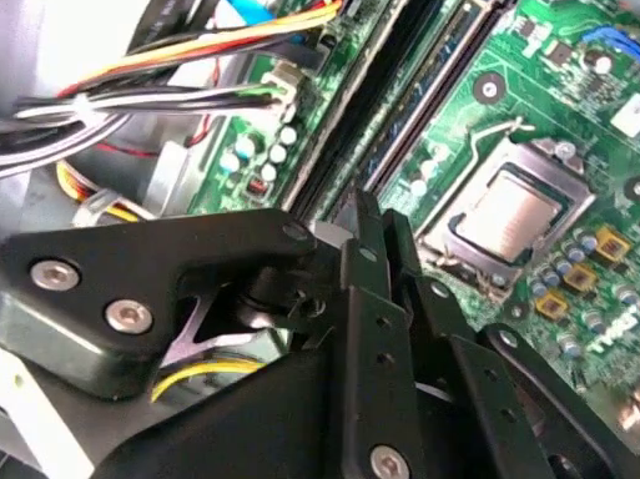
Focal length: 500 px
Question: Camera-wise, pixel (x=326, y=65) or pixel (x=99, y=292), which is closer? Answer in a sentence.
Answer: Measured from the camera, the closer of pixel (x=326, y=65) and pixel (x=99, y=292) is pixel (x=99, y=292).

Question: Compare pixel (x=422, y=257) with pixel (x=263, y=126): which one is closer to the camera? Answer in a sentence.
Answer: Pixel (x=422, y=257) and pixel (x=263, y=126) differ in depth, and the closer of them is pixel (x=263, y=126).

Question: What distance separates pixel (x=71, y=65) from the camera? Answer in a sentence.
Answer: The scene depth at pixel (x=71, y=65) is 8.6 inches.

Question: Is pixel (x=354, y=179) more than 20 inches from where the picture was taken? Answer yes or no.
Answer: no

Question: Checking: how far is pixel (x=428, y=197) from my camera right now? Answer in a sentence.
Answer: Seen from the camera, pixel (x=428, y=197) lies at a depth of 8.2 inches.

